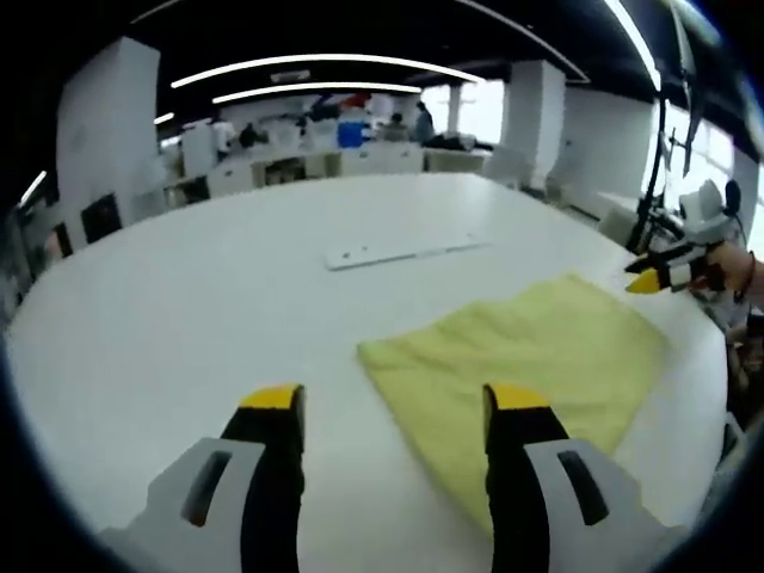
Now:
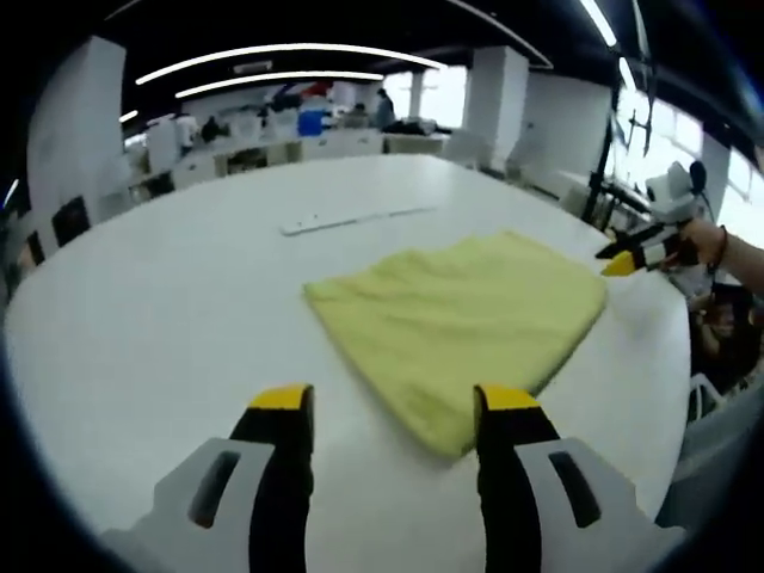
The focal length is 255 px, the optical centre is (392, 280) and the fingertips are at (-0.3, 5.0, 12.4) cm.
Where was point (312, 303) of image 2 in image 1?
[368, 371]
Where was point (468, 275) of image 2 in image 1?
[536, 334]
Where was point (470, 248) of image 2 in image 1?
[536, 298]
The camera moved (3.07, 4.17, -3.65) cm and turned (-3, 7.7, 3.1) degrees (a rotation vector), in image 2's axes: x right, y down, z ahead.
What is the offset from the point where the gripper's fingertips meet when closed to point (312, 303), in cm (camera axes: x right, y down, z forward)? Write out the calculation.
Same point in image 1: (368, 371)
Lens distortion: small
With the camera's turn undone = (368, 371) rotated by (3, -7.7, -3.1) degrees = (338, 360)
Shift in y = 360 - 303 = 57 px
Pixels from centre = 360 - 280 = 80 px
Depth = (focal length * move down - pixels from centre * move ahead) / shift = (255 * 4.17 - 80 * (-3.65)) / 57 = (1063.35 - (-292)) / 57 = 1355.35 / 57 = 23.8 cm
Right of the camera: about -7.7 cm
Down from the camera: about 2.3 cm
From the fingertips = (right, down, depth) - fingertips = (-7.7, 2.3, 23.8) - (-0.3, 5.0, 12.4) = (-7.4, -2.7, 11.4) cm
Between the fingers? no
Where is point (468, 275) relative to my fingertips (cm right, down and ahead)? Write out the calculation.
Same point in image 1: (536, 334)
Lens distortion: too large to triangulate
Depth by eye: about 29.1 cm
Right of the camera: about 9.0 cm
Down from the camera: about -0.6 cm
From the fingertips = (right, down, depth) - fingertips = (9.0, -0.6, 29.1) - (-0.3, 5.0, 12.4) = (9.3, -5.6, 16.7) cm
Between the fingers? no
